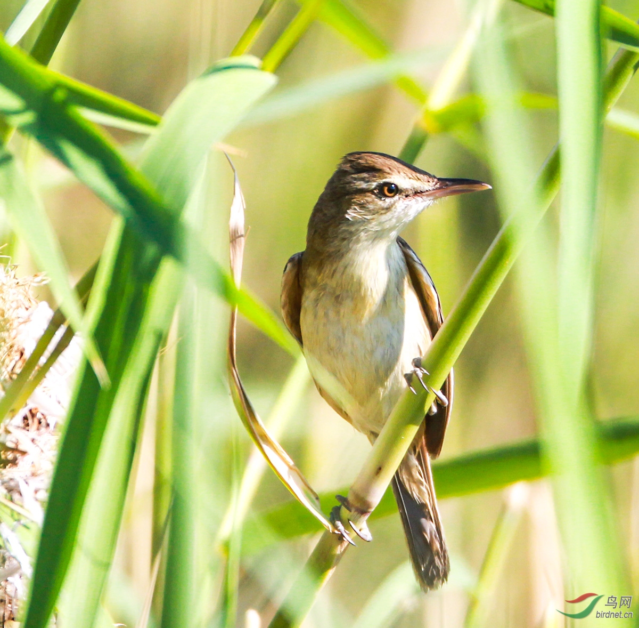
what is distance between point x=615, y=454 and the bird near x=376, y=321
Looks like 0.132 m.
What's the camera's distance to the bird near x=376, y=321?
Estimated at 0.418 m.
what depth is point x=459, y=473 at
About 0.327 m from the camera.
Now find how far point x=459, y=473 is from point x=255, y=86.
My estimate is 0.137 m.
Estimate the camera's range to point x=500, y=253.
I'd estimate 0.272 m.
